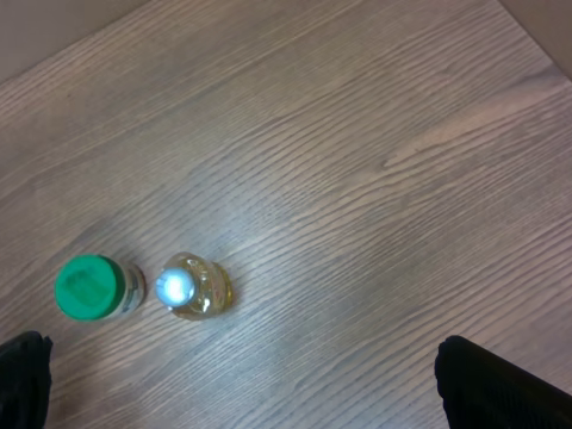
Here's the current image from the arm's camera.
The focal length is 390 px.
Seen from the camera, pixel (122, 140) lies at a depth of 0.490 m.
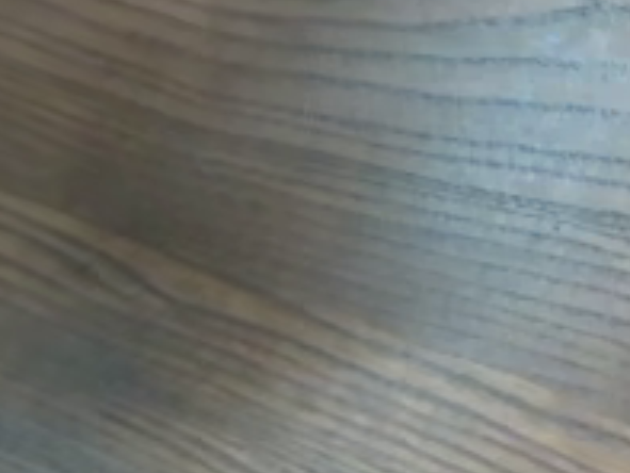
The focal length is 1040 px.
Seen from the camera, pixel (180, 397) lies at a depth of 0.335 m.
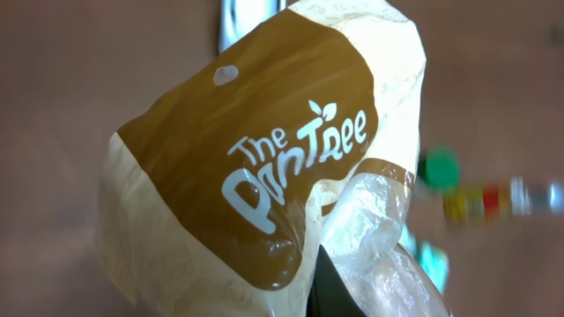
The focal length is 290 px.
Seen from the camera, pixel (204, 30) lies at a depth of 0.449 m.
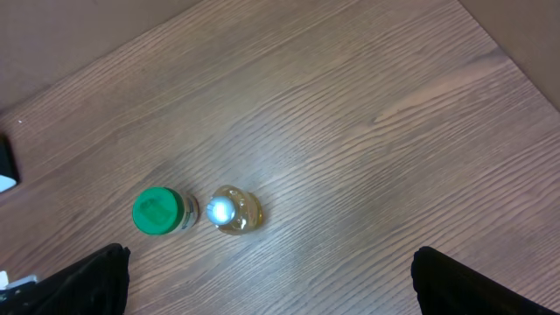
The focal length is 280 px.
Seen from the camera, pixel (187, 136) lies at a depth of 0.493 m.
